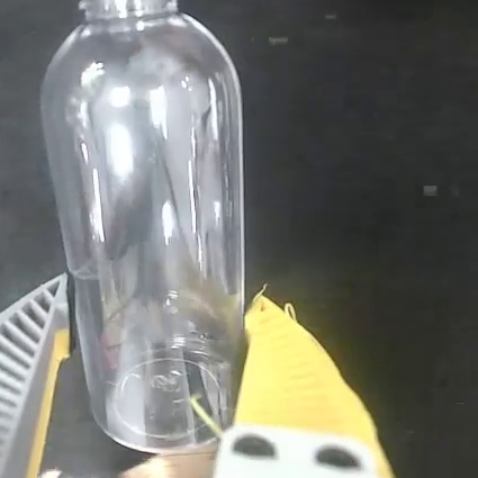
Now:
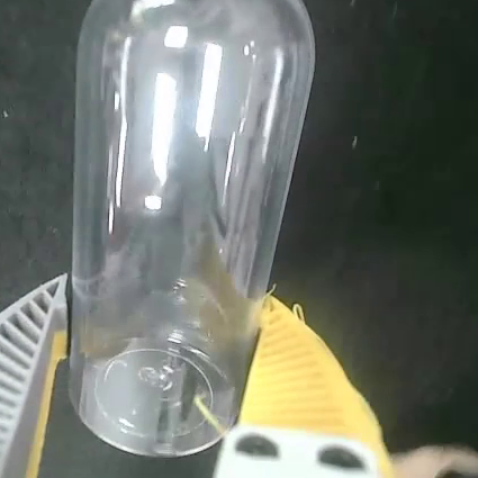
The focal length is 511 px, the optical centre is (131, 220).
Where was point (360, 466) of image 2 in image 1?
on the gripper
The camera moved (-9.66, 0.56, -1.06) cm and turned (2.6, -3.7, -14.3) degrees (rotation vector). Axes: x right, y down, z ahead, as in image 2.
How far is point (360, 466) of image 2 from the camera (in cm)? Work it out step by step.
Same point in image 1: it moves with the camera, so can't triangulate
Depth by eye ~ 7.6 cm
